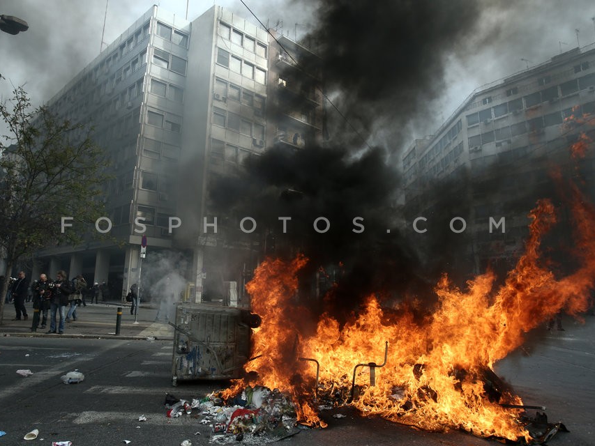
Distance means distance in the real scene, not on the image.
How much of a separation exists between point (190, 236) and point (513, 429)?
14.9 meters

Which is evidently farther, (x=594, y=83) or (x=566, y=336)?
(x=566, y=336)

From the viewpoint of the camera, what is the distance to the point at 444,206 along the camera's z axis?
25.8 ft

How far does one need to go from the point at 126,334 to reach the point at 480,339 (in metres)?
10.1

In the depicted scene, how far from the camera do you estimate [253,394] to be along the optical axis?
4.60m

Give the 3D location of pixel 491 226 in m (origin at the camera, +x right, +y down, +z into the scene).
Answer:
(4.06, 0.08, 8.07)

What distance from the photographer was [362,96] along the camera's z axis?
806 centimetres

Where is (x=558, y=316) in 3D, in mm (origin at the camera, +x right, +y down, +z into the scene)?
(5655, 2021, 8401)

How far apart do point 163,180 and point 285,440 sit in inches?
725

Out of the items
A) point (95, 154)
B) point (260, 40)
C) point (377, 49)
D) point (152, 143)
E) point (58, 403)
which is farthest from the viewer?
point (152, 143)

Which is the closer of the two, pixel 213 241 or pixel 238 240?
pixel 238 240

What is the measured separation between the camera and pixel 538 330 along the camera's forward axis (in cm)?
729

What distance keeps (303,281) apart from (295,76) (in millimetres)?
4938

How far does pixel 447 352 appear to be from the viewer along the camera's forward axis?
500cm

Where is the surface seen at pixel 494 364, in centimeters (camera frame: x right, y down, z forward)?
(412, 297, 804)

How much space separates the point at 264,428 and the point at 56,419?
7.52 ft

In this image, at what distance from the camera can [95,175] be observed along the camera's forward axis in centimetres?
1278

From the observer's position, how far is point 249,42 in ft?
56.5

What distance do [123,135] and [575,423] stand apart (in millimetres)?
21007

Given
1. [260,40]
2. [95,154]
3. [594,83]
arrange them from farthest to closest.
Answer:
[260,40] → [95,154] → [594,83]

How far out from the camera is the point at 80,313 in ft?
56.4

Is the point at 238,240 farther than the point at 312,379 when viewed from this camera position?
Yes

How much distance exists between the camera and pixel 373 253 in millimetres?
7226
